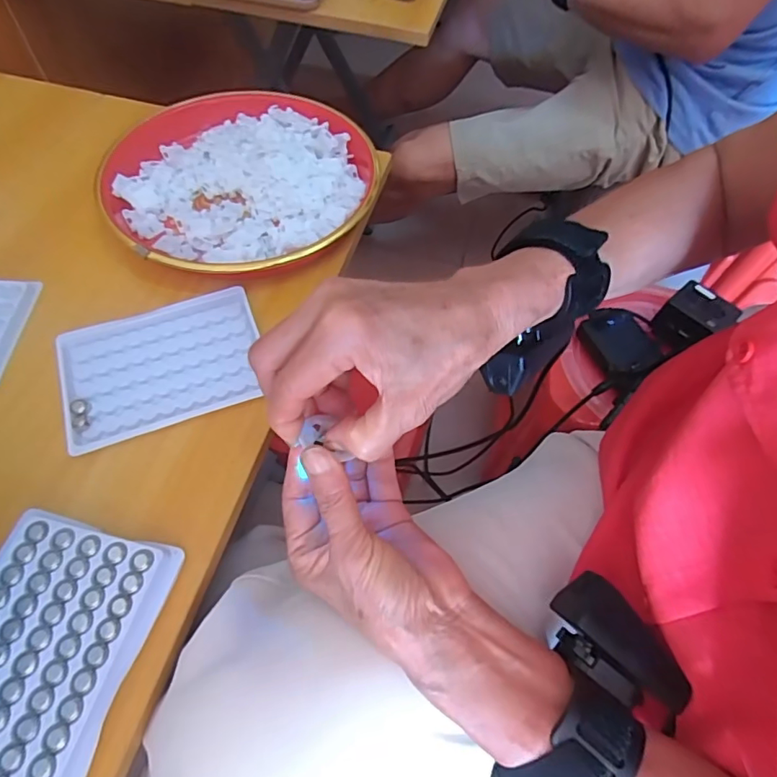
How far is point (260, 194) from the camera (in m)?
0.41
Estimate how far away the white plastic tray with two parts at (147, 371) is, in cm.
34.7
